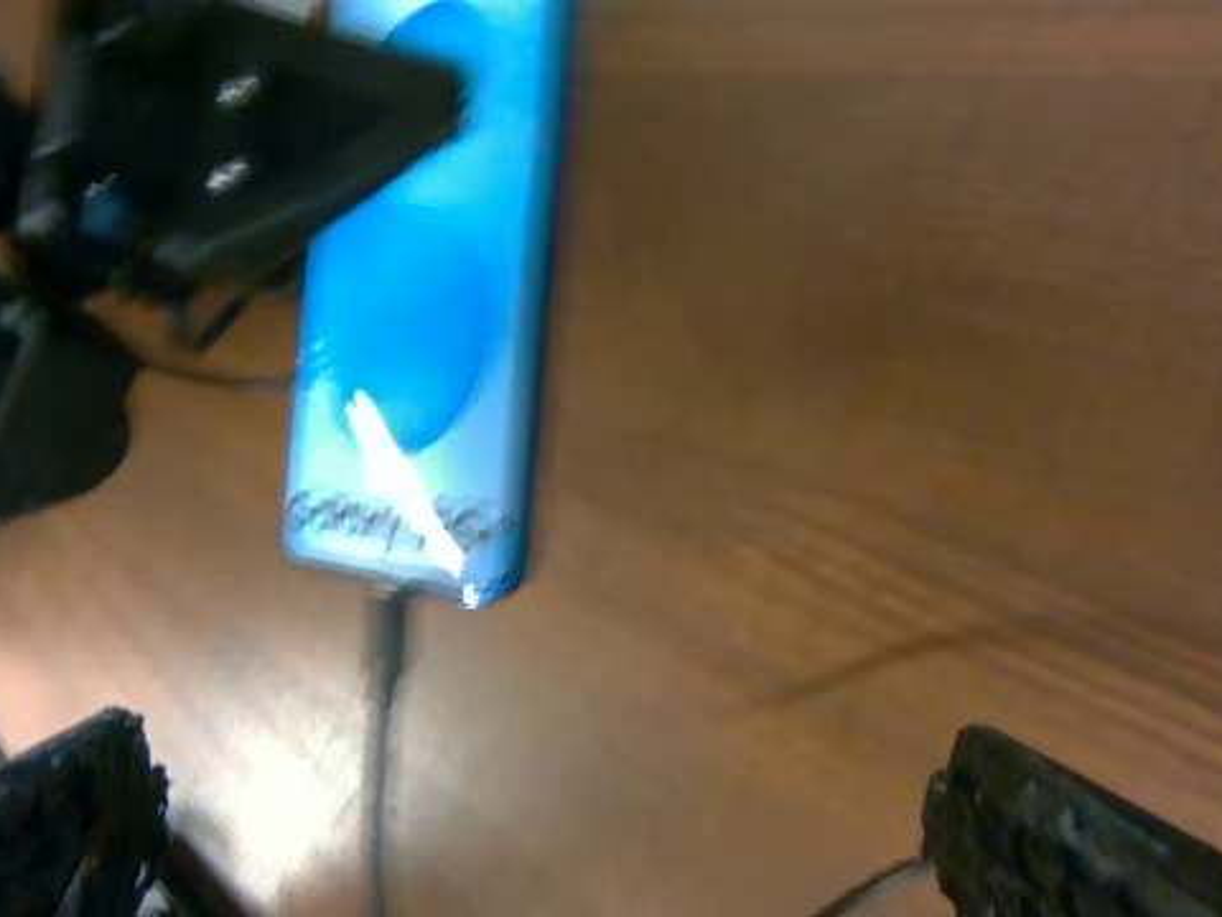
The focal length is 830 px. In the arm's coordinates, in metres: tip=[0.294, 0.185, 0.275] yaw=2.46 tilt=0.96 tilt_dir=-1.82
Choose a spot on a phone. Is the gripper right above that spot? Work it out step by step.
Phone: at (426, 266)
Spot straight below the gripper: (929, 798)
Offset right in the picture ≈ -0.049 m
Offset up in the picture ≈ 0.103 m
Picture right, in the arm's axes = (cos(yaw), sin(yaw)) = (cos(2.46), sin(2.46)) = (-0.777, 0.630)
Picture up, in the arm's axes = (-sin(yaw), cos(yaw)) = (-0.630, -0.777)
Move = offset right × picture right + offset up × picture up = -0.049 × (-0.777, 0.630) + 0.103 × (-0.630, -0.777) = (-0.027, -0.111) m
Target = tip + move = (0.294, 0.185) + (-0.027, -0.111) = (0.267, 0.074) m
Length of the move = √((-0.027)² + (-0.111)²) = 0.114 m
Lined up (within 0.02 m)? 0.114 ≥ 0.02, so no
